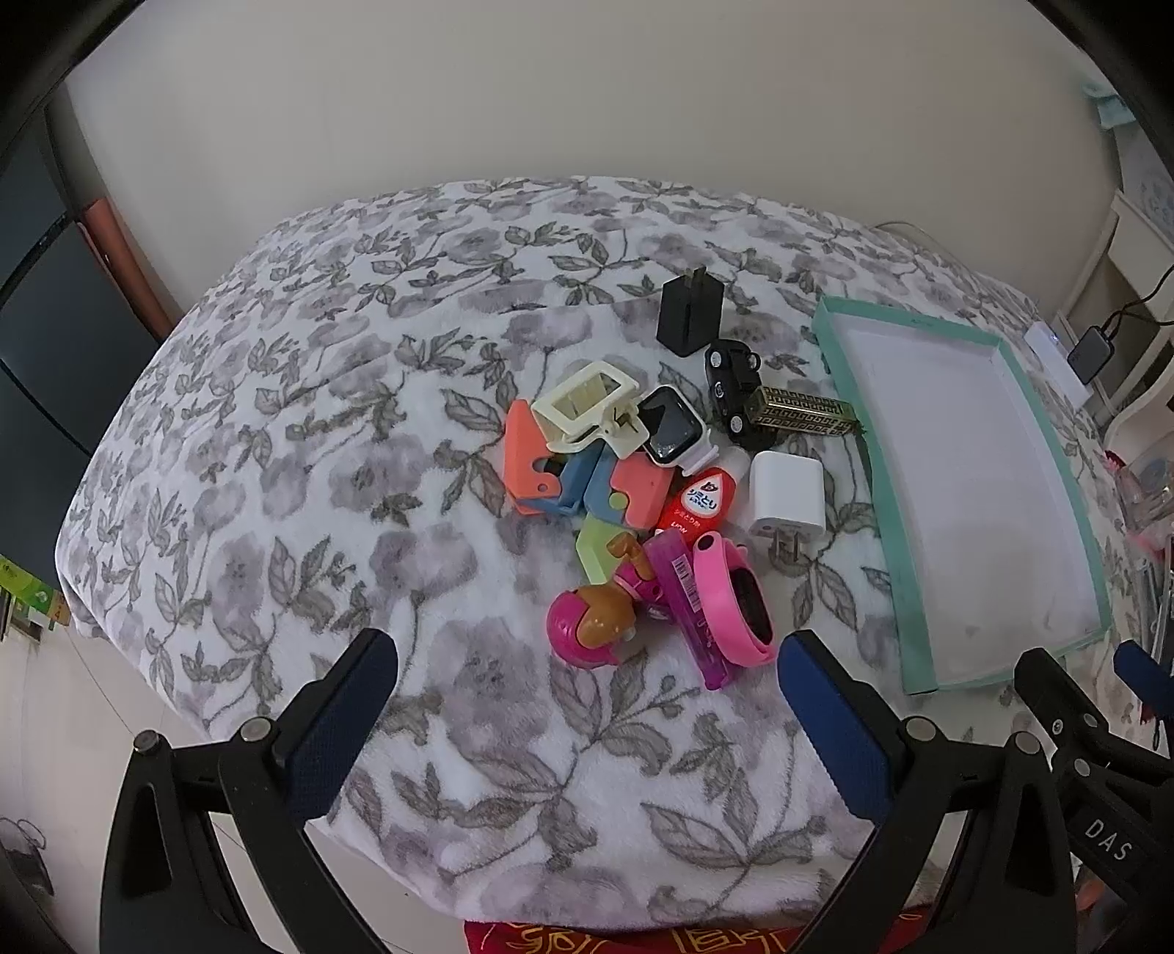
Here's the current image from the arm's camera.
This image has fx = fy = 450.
Kindly provide the distance between the pink watch near 735,610 and the smartwatch near 679,435.
[1] 174 mm [2] 96 mm
[2]
The pink watch near 735,610 and the black toy car near 731,365: which of them is farther from the lens?
[1] the black toy car [2] the pink watch
[1]
Could you tell me the width of the smartwatch near 679,435?
[1] 20 mm [2] 34 mm
[2]
The smartwatch near 679,435, length end to end?
[1] 102 mm [2] 49 mm
[2]
Tell me the distance from the viewpoint to the smartwatch near 679,435.
[1] 123 mm [2] 230 mm
[2]
